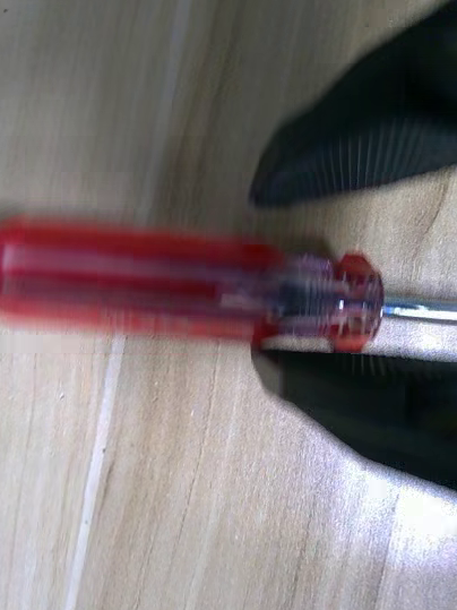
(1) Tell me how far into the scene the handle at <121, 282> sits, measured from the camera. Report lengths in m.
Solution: 0.102m
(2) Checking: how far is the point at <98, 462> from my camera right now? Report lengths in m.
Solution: 0.113m
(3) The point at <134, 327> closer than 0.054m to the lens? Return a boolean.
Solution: false
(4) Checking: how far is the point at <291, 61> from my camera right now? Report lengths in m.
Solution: 0.110m
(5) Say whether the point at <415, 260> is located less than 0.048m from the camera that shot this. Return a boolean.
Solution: false
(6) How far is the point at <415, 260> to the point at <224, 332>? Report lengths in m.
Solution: 0.051m
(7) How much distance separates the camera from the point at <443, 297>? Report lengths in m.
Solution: 0.113m
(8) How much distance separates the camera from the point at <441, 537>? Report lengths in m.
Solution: 0.117m
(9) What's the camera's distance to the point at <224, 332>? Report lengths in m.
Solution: 0.108m
